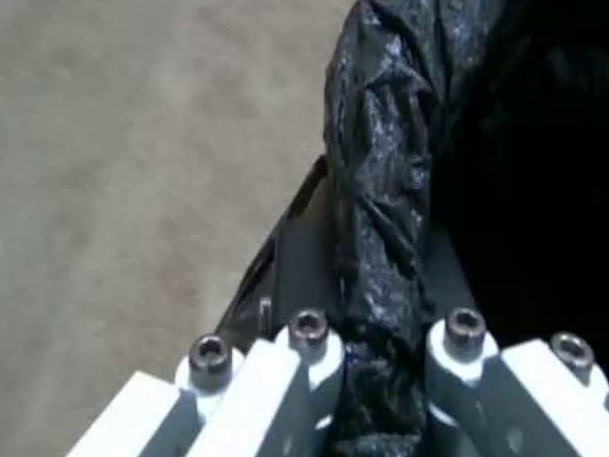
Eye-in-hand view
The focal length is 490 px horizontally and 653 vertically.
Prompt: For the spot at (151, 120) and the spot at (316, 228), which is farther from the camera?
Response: The spot at (151, 120)

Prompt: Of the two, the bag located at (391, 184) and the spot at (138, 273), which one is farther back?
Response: The spot at (138, 273)

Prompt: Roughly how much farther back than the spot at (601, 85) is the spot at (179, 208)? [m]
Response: 0.421 m

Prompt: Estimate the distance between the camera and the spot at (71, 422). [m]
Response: 0.435 m

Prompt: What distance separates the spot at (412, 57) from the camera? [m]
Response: 0.115 m

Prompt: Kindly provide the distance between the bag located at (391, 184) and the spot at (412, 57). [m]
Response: 0.027 m

